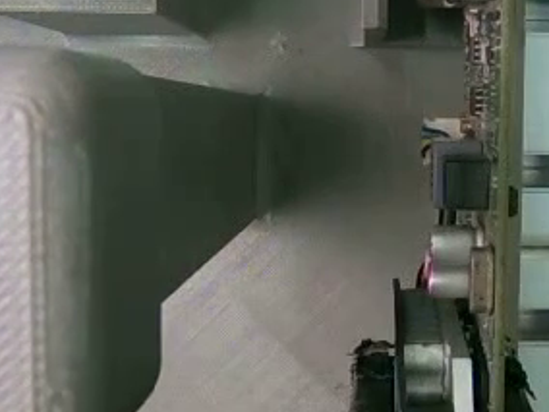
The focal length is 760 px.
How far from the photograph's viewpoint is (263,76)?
18.6 centimetres

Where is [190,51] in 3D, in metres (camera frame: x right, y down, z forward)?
(-0.020, -0.038, 0.188)

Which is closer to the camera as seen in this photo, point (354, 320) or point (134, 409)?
point (134, 409)

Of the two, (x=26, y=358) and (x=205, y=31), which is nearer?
(x=26, y=358)

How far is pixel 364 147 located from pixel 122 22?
0.063 metres

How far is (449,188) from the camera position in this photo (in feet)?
0.401

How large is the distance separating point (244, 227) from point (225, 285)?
0.084 ft

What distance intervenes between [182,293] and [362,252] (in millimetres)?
45

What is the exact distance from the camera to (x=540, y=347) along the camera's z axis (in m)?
0.192

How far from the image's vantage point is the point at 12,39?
19.2cm

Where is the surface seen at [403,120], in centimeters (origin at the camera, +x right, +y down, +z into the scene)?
(3.2, -2.1, 18.4)

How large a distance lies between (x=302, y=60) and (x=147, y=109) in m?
0.128

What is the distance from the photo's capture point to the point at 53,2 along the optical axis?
15.0cm

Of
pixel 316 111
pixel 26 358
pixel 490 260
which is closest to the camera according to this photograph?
pixel 26 358

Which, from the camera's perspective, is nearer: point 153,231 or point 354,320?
point 153,231

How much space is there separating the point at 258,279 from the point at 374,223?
3.2 centimetres

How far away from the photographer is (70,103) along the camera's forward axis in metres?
0.050

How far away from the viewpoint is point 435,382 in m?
0.118

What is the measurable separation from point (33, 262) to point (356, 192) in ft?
0.466

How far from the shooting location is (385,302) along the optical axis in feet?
0.623

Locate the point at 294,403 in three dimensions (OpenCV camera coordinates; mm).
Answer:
(6, 49, 196)

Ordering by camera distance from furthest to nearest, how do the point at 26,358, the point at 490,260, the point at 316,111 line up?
the point at 316,111, the point at 490,260, the point at 26,358

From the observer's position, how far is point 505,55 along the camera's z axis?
10.9cm
